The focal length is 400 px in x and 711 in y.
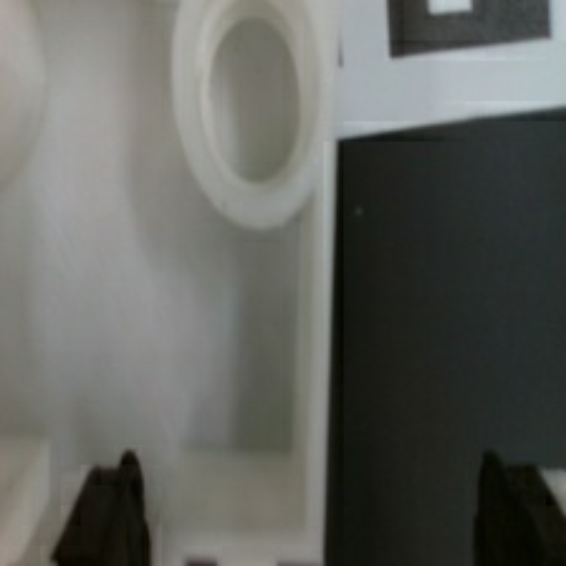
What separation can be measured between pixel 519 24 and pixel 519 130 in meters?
0.017

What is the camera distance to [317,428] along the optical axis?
11.2 centimetres

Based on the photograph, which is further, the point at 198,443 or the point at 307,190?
the point at 198,443

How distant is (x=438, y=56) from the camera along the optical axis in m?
0.112

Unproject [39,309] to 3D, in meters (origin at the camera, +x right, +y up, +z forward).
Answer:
(-0.065, -0.005, 0.105)

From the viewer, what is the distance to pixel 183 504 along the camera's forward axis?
10.5 centimetres

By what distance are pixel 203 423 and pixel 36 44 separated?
2.76 inches

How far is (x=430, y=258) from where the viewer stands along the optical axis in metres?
0.114

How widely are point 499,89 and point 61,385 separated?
0.128 meters

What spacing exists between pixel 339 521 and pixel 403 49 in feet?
0.253

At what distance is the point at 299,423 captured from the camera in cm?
11.2

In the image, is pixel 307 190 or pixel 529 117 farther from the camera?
pixel 529 117

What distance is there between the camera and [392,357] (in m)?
0.114

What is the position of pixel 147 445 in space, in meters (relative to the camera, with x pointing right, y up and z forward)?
(-0.038, -0.026, 0.108)

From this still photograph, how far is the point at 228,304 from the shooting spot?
108mm

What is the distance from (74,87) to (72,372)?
0.042 m

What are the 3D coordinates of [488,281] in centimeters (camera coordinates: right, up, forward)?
(5.8, -0.1, 11.5)

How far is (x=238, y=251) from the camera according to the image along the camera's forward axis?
108 mm

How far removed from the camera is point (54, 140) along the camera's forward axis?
10.3 cm

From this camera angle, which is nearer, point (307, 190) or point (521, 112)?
point (307, 190)

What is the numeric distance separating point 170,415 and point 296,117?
0.186 feet
